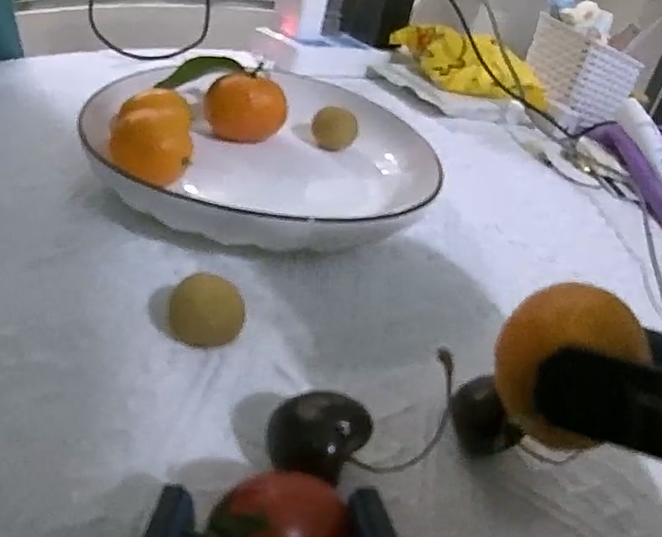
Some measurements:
What's the camera depth reading for the spot at pixel [223, 121]? No need to be exact. Don't use digits.
two hundred fifty-seven millimetres
Next, the distance between the spot at pixel [223, 194] and the spot at pixel [573, 365]. No need to be exact. Don't use digits.
one hundred sixty-nine millimetres
what depth is the spot at pixel [417, 105] at
No need to be exact. Don't use digits.
four hundred twenty-seven millimetres
Is the spot at pixel [145, 174] or is the spot at pixel [420, 148] the farther one from the camera?
the spot at pixel [420, 148]
How far does the spot at pixel [420, 148] sit from the spot at pixel [417, 105]? No need to be exact. Don't use digits.
one hundred seventy-three millimetres
How much more distant than the spot at pixel [573, 365] is the spot at pixel [223, 194]? No need to be exact. Don't use digits.
one hundred twenty-five millimetres
In the actual world, the spot at pixel [145, 174] is how far from the spot at pixel [92, 376]? No need to be exact. Don't use digits.
ninety-nine millimetres
